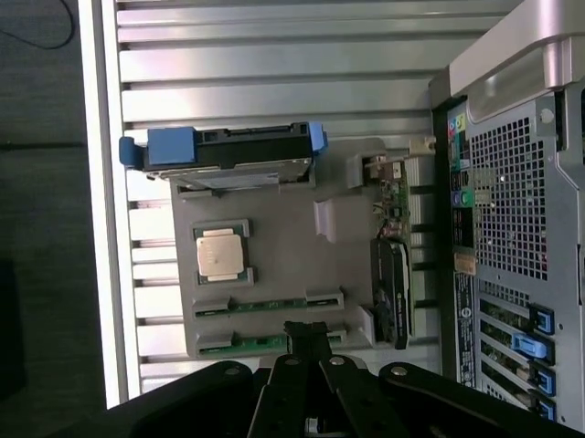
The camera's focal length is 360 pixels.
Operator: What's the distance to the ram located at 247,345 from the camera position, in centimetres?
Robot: Its depth is about 35.0 centimetres.
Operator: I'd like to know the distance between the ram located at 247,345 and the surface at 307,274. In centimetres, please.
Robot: Somewhere around 9.1 centimetres.
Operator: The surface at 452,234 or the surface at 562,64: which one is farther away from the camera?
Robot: That's the surface at 452,234.
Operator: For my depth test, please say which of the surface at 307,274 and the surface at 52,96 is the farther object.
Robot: The surface at 52,96.
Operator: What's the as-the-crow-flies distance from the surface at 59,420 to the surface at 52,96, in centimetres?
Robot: Looks like 110.1 centimetres.
